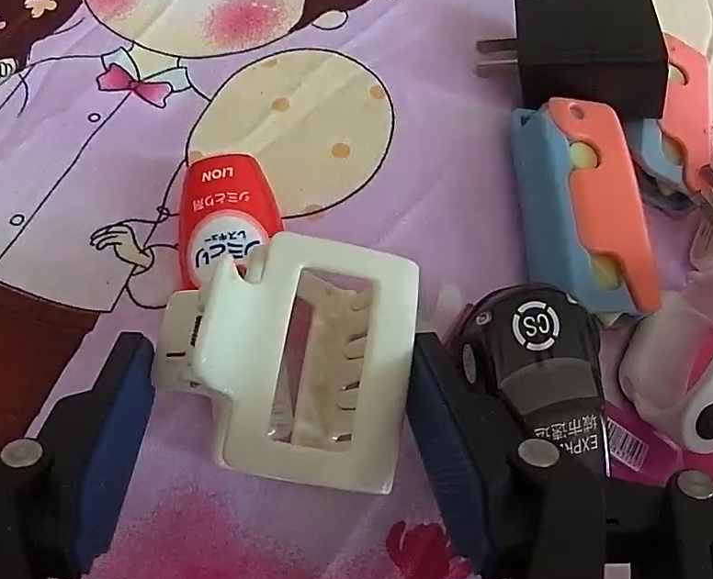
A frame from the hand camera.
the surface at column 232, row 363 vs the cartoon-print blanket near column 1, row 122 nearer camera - The surface at column 232, row 363
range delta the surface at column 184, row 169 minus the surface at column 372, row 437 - 5.1 centimetres
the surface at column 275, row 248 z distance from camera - 11.6 centimetres
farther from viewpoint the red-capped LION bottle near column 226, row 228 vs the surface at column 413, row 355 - The red-capped LION bottle near column 226, row 228
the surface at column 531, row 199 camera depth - 15.9 centimetres
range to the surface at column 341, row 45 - 17.9 centimetres
